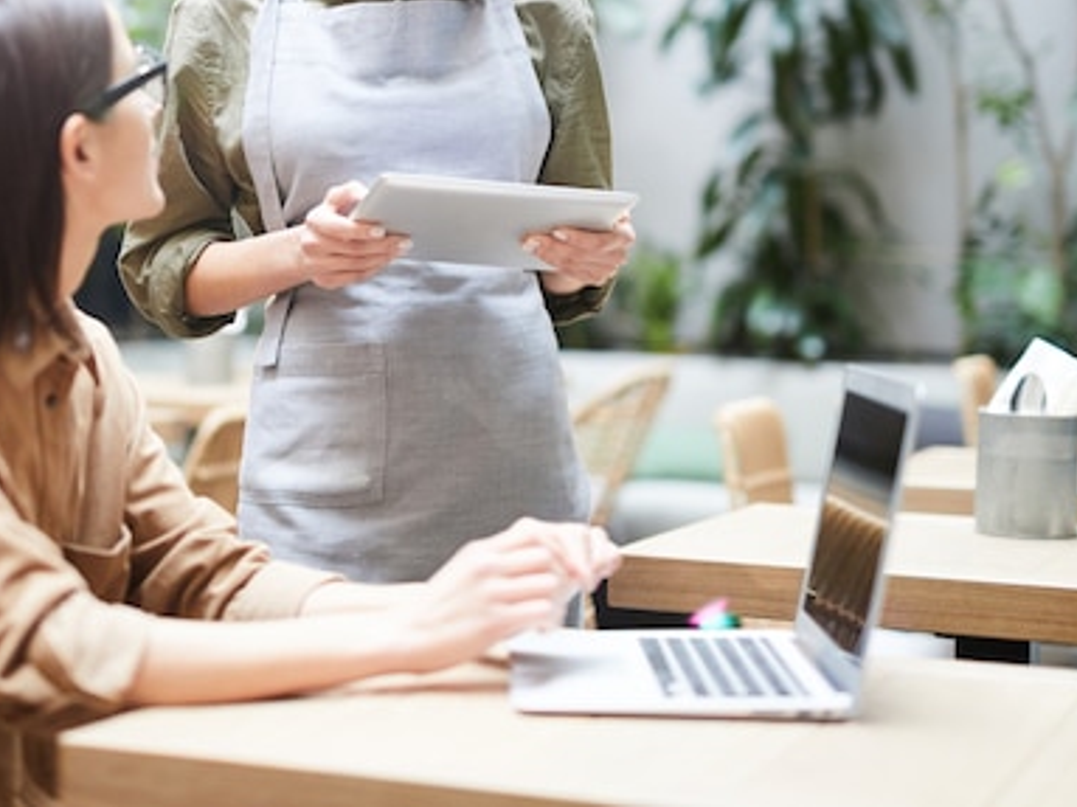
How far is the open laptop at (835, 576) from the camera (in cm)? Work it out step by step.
Edges: (516, 708), (913, 388)
Actual size ≈ 38.2 cm
Apparent size = √((913 - 516)² + (708 - 388)²) = 510 px
Focal length ≈ 2020 px
Distance = focal length · actual size / apparent size = 2020 · 38.2 / 510 = 151.3 cm
